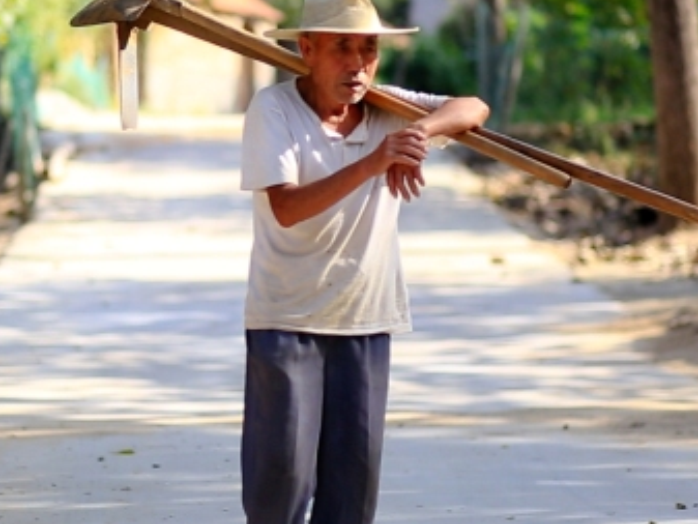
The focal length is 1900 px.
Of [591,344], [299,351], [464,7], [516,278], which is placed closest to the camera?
[299,351]

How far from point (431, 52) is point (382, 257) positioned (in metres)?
37.0

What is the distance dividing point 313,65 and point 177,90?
46.7 metres

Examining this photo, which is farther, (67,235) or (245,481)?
(67,235)

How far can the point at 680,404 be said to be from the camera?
10.0 meters

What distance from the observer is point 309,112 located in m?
4.90

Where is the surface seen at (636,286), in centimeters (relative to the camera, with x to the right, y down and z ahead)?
(223, 19, 1496)

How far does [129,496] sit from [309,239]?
117 inches

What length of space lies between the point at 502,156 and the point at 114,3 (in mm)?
1126

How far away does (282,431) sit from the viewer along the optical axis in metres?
4.83

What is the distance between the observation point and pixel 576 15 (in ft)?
99.9

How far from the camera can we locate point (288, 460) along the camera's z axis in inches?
190

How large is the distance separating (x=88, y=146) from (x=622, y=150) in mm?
7407

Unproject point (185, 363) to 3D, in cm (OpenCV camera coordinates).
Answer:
(-100, 62, 1162)

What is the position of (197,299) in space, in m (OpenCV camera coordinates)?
(-1.16, 0.29, 14.55)

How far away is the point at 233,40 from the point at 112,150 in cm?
2162

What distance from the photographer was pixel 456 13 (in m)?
45.9

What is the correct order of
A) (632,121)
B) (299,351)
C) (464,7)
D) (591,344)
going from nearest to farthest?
1. (299,351)
2. (591,344)
3. (632,121)
4. (464,7)

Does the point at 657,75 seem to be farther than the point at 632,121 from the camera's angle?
No

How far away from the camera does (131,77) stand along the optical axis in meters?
5.08

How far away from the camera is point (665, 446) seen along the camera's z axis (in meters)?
8.75

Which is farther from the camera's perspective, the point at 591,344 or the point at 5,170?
the point at 5,170

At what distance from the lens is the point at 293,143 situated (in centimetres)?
482
